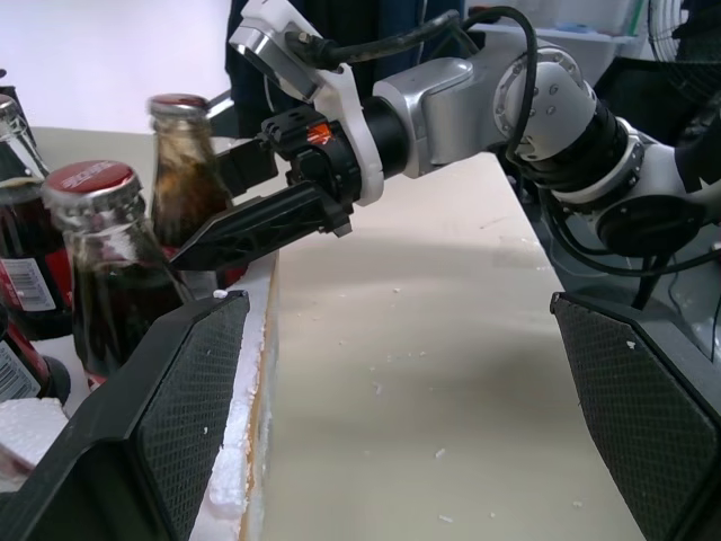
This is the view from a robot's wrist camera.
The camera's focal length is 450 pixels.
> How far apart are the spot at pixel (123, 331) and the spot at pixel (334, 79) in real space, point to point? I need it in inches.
approximately 6.1 in
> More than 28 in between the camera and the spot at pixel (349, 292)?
no
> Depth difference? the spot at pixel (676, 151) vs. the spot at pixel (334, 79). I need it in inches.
approximately 2.7 in
